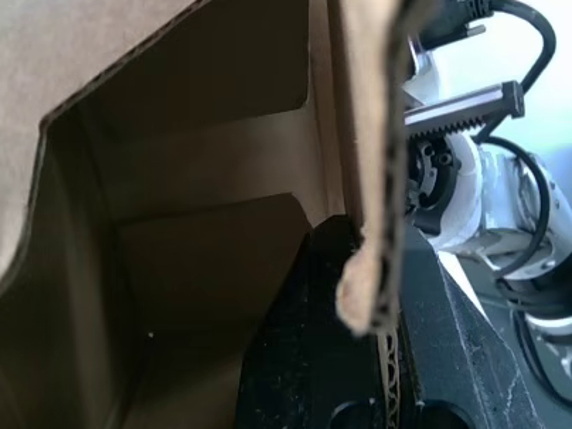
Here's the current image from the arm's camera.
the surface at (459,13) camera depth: 210 millimeters
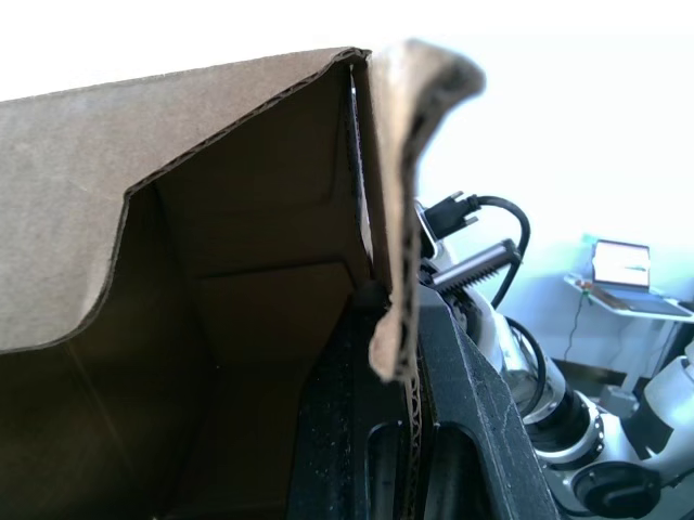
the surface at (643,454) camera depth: 324 millimeters
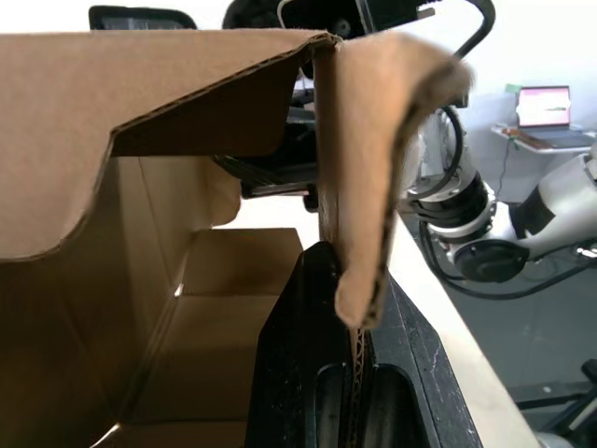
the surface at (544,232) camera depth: 324 millimeters
